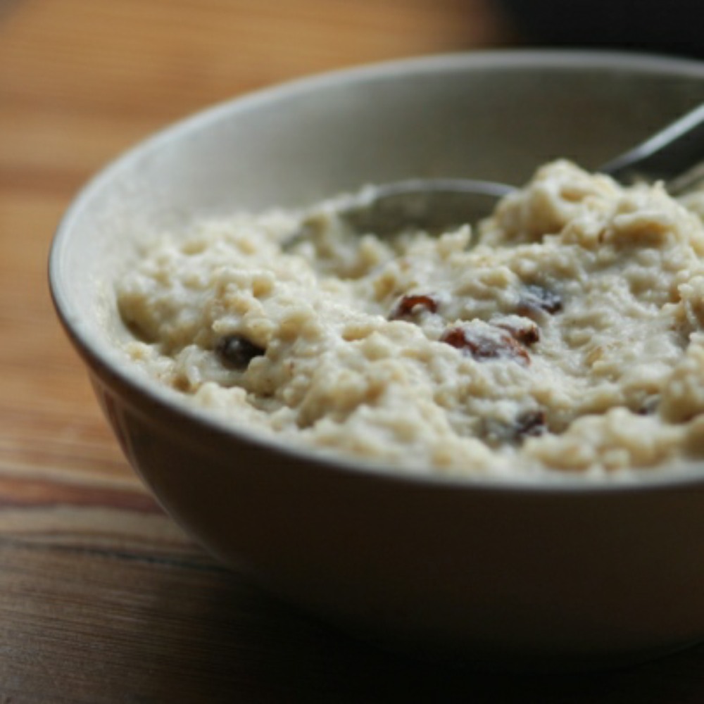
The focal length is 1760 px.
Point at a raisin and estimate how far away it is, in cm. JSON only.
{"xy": [486, 344], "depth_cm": 31.2}
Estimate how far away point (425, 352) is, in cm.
30.8
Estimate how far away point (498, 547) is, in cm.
26.8
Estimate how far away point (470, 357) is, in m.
0.310
